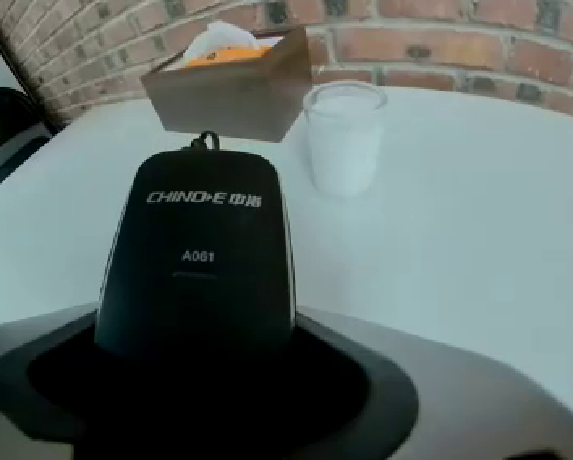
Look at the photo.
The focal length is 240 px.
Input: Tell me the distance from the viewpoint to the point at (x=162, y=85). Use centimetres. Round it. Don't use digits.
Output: Twenty-five centimetres.
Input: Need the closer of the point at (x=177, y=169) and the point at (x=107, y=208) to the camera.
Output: The point at (x=177, y=169).
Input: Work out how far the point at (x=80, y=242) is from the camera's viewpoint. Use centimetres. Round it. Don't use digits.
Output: Twenty-one centimetres.
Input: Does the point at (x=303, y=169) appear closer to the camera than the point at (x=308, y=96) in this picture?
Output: No.
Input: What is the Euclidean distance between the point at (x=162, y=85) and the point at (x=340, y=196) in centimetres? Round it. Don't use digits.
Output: Twenty-six centimetres.
